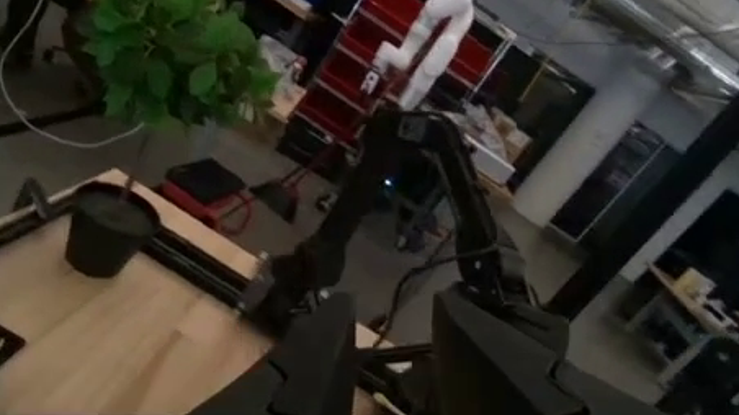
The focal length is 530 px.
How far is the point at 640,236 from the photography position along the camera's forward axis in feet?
2.431

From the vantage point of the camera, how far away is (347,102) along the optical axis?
13.027 ft

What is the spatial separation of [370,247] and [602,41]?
309.5 cm

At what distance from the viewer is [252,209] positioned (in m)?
3.039

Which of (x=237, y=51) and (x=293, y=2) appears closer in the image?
(x=237, y=51)

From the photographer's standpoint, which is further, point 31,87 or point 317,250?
point 31,87

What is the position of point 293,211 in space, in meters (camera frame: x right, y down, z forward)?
(-0.489, 0.028, 3.376)

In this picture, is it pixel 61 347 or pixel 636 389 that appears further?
pixel 636 389

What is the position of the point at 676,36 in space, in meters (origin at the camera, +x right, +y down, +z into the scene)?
(2.564, -1.429, 4.553)

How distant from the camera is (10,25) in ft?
8.541

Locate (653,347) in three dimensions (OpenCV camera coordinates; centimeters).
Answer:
(284.4, 140.7, 534.1)

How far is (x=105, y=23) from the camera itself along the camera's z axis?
1.804ft

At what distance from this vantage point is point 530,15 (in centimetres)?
482.3

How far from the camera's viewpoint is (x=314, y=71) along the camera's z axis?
3928mm

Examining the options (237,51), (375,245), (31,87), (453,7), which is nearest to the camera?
(237,51)

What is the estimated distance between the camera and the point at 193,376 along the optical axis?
686 mm

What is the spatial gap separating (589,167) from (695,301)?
159.3cm

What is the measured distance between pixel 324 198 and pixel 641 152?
136.42 inches

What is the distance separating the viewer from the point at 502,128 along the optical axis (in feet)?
11.303

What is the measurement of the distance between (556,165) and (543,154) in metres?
0.193

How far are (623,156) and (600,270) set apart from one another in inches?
205.37

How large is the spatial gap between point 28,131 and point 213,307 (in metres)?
2.151

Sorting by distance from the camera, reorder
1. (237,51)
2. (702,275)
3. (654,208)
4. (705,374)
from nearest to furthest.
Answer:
(237,51), (654,208), (705,374), (702,275)
